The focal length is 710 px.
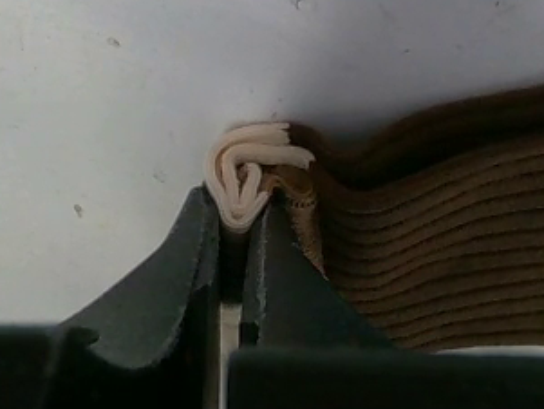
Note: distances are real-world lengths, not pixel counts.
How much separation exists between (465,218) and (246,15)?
0.205 feet

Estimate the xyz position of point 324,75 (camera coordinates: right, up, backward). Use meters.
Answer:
(0.010, 0.025, -0.134)

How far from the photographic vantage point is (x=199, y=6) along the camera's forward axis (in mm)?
124

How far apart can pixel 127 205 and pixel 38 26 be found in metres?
0.051

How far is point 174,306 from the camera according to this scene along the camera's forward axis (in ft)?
0.287

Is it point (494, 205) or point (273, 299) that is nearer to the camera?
point (273, 299)

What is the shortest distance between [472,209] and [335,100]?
3.7cm

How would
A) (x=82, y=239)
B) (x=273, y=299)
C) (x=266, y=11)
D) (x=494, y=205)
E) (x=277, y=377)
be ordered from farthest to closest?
(x=82, y=239) > (x=494, y=205) > (x=266, y=11) > (x=273, y=299) > (x=277, y=377)

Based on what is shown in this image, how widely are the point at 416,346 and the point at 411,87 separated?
69 mm

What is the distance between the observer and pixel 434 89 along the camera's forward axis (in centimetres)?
13.6

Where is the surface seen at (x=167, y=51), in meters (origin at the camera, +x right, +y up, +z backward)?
(-0.020, 0.029, -0.132)

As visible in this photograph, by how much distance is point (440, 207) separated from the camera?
14.8 centimetres

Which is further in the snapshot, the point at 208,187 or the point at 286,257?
the point at 208,187

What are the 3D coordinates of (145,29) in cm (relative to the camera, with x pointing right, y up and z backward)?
(-2.4, 3.2, -12.9)

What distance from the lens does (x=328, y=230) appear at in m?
0.155

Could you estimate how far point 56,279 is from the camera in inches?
7.50

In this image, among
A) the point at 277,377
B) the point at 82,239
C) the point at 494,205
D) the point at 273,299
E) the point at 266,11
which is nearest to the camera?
the point at 277,377

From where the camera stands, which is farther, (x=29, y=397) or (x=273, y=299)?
(x=273, y=299)

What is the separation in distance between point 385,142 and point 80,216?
0.075 metres

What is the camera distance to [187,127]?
0.481ft

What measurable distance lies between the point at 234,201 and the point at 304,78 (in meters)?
0.027

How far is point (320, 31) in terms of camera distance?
12.7cm

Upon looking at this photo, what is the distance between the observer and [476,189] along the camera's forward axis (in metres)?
0.145
